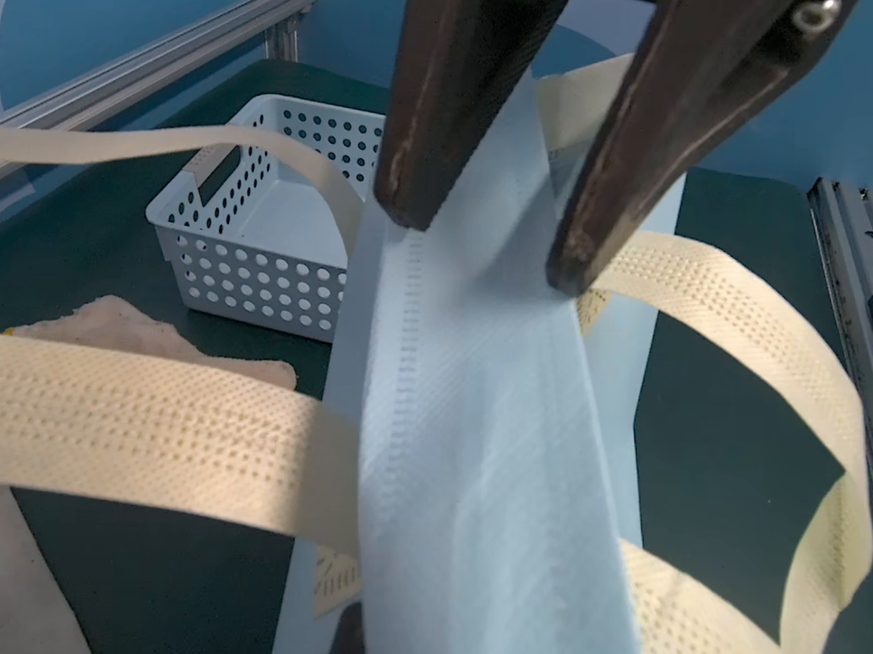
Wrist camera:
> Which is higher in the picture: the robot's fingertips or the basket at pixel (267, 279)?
In the picture, the basket at pixel (267, 279) appears higher than the robot's fingertips.
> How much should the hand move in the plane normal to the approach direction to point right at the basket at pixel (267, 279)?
Shift 92 millimetres left and 84 millimetres down.
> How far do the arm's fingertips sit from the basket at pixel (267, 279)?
The basket is 317 millimetres away.
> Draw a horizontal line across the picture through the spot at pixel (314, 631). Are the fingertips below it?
No.
